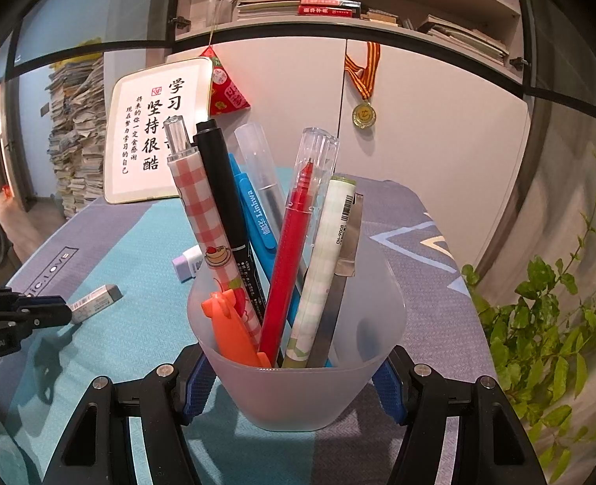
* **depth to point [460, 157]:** 50.2 cm.
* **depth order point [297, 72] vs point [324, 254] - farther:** Point [297, 72].
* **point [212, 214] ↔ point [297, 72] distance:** 57.9 cm.
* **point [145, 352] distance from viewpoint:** 13.7 cm.
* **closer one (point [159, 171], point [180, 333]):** Point [180, 333].
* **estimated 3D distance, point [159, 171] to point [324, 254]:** 34.3 cm.
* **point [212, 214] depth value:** 7.4 cm.
